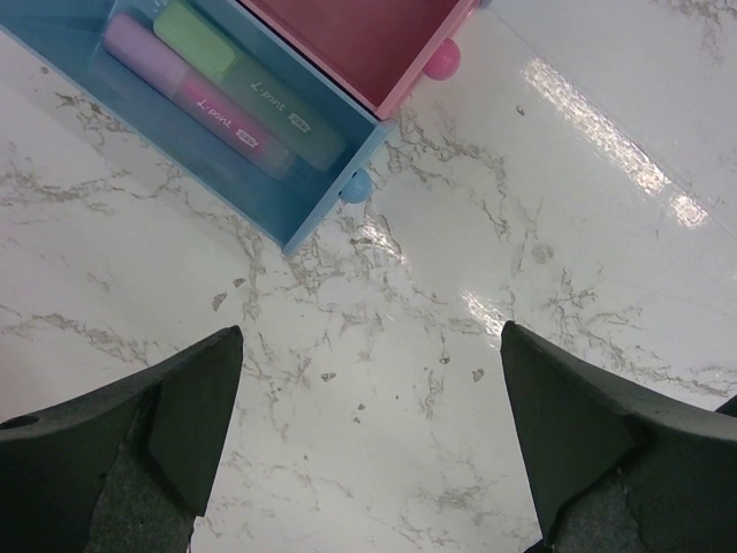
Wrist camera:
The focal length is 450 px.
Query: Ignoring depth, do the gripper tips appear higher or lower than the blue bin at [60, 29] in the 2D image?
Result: lower
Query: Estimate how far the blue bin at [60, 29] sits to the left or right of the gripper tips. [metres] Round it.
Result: 0.15 m left
